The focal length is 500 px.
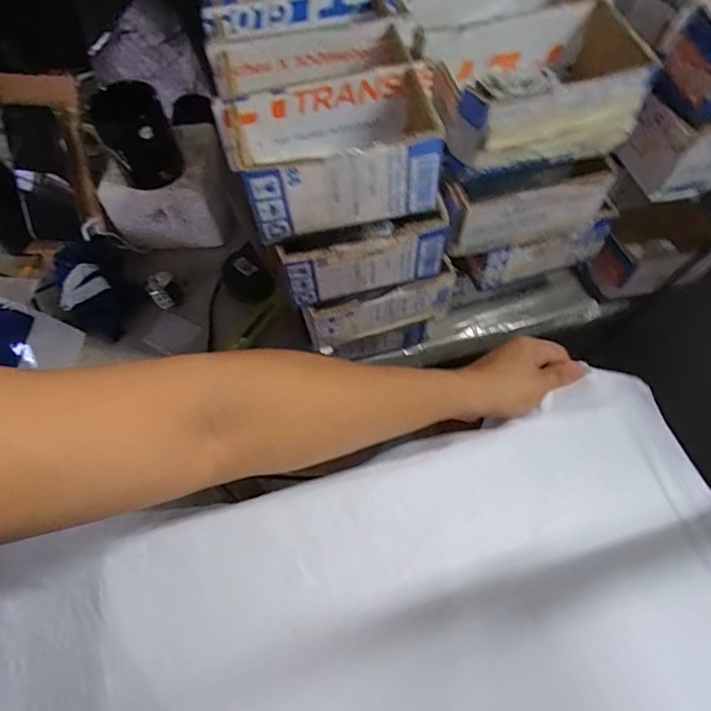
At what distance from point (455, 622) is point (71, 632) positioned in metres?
0.304

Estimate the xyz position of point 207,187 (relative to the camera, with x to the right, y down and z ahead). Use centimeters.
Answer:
(-21.0, -23.8, 70.8)

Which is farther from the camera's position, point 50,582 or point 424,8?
point 424,8

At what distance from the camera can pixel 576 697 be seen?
1.188 feet

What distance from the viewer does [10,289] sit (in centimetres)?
73.6

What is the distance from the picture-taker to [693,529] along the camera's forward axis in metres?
0.411

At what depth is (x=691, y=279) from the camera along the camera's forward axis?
0.678m

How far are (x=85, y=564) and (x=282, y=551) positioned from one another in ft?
0.553

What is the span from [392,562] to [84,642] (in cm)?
25.0

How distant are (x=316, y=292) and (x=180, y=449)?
0.231 m

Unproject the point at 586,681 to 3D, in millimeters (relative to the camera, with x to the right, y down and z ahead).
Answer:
(169, 239, 365)

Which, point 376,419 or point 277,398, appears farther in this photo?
point 376,419

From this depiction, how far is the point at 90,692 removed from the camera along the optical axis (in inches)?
14.70

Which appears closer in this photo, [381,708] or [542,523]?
[381,708]

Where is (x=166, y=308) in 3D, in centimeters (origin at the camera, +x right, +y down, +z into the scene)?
(-26.5, -6.6, 70.1)

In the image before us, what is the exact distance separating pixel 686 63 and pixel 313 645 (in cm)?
60.6

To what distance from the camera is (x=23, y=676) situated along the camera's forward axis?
0.388m

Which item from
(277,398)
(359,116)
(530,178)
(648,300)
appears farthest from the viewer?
(648,300)

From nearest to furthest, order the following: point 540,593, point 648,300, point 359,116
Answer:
point 540,593 → point 359,116 → point 648,300

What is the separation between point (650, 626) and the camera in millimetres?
378

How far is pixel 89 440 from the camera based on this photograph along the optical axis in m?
0.250

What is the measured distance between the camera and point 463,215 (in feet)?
1.540

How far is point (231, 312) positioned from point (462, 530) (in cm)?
45.1
